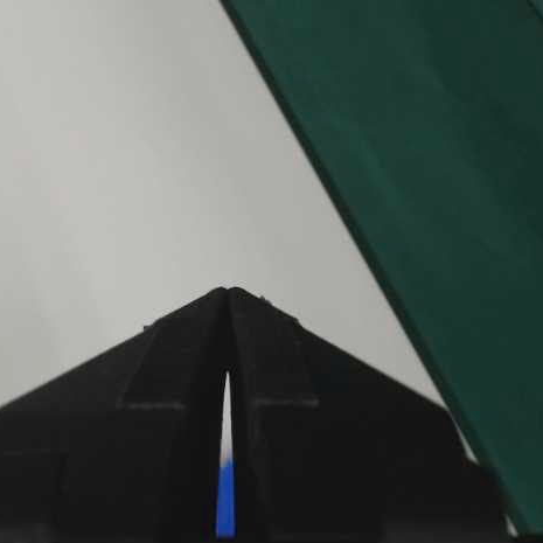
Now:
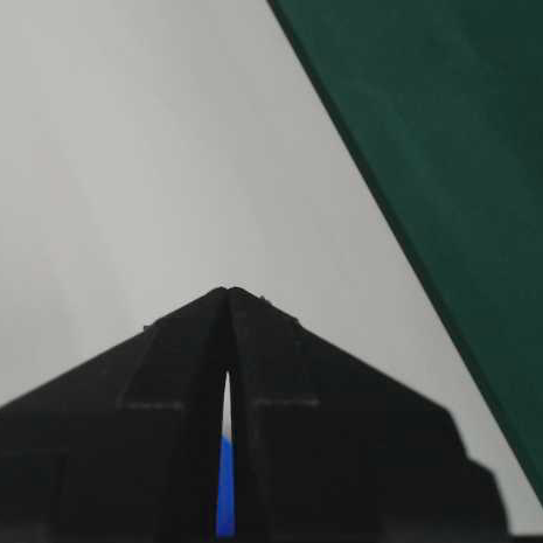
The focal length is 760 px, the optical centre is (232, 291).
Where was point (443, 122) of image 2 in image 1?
[409, 145]
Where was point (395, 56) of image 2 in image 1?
[362, 82]
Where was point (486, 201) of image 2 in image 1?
[451, 221]
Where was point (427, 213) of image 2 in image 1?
[395, 233]
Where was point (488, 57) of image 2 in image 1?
[452, 82]
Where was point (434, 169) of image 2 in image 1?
[401, 191]
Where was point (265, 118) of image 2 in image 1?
[237, 145]
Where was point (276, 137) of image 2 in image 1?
[247, 163]
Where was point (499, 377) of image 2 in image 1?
[464, 392]
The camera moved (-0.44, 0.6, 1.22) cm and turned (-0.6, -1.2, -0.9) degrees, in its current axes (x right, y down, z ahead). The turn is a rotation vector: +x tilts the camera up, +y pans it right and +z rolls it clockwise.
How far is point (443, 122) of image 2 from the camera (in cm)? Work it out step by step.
In image 1: (409, 145)
Lens distortion: small
Without the rotation = (409, 145) rotated by (0.6, 1.2, 0.9) degrees = (429, 139)
Parallax in y = 139 - 122 = 17 px
Pixels from centre = 139 - 291 = -152 px
Depth = (focal length × move down - pixels from centre × move ahead) / parallax = (760 × 0.6 - (-152) × 1.22) / 17 = (456 - (-185.44)) / 17 = 641.44 / 17 = 37.7 cm
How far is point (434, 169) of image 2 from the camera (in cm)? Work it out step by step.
In image 1: (401, 191)
Lens distortion: small
Without the rotation = (401, 191) rotated by (0.6, 1.2, 0.9) degrees = (420, 185)
Parallax in y = 185 - 169 = 16 px
Pixels from centre = 185 - 291 = -106 px
Depth = (focal length × move down - pixels from centre × move ahead) / parallax = (760 × 0.6 - (-106) × 1.22) / 16 = (456 - (-129.32)) / 16 = 585.32 / 16 = 36.6 cm
